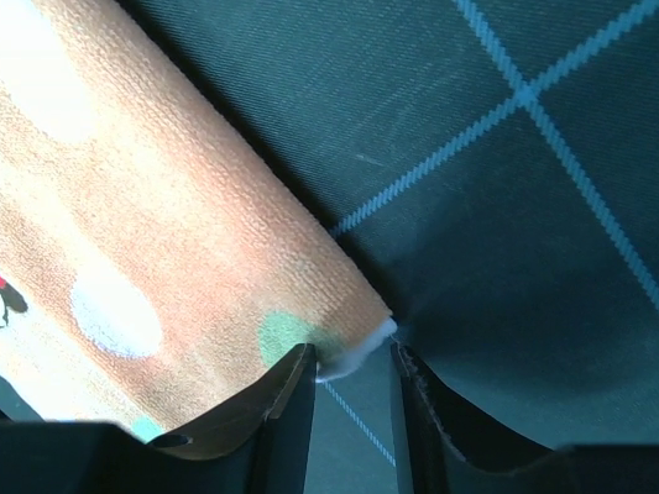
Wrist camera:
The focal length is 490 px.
- Ignoring left-right and up-down, how far ahead of the fingers along the approach axis is the towel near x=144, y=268? (in mm) Return JSON.
- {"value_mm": 33}
- What is the lateral distance, with direction, from the gripper tips to the towel? (in mm) Return JSON. Count right as positive.
- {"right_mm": -73}
